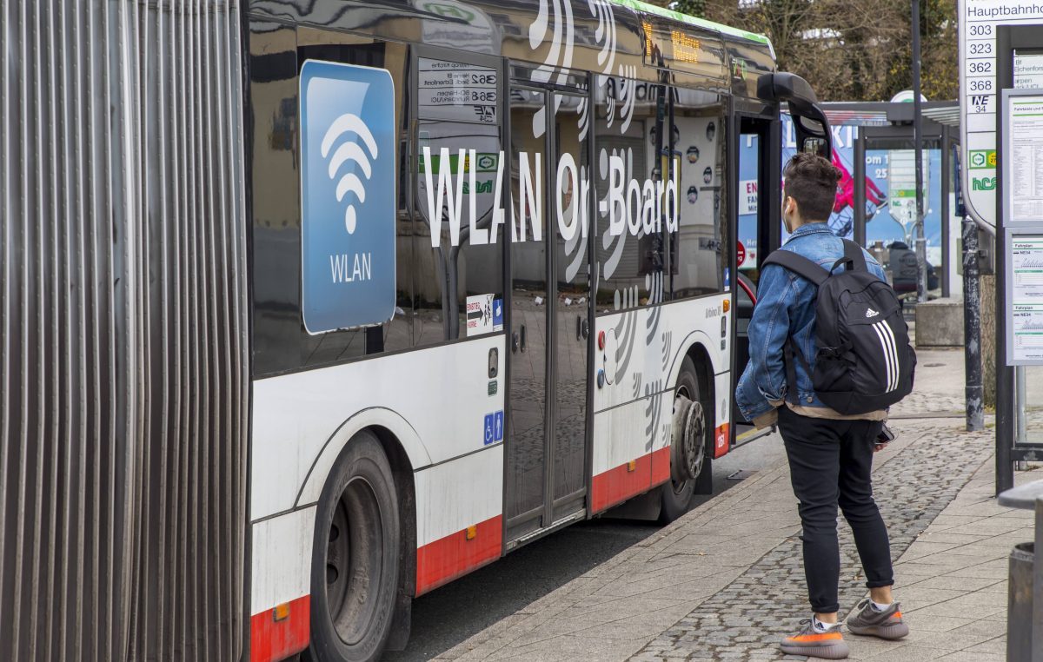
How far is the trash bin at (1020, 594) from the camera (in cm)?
336.1
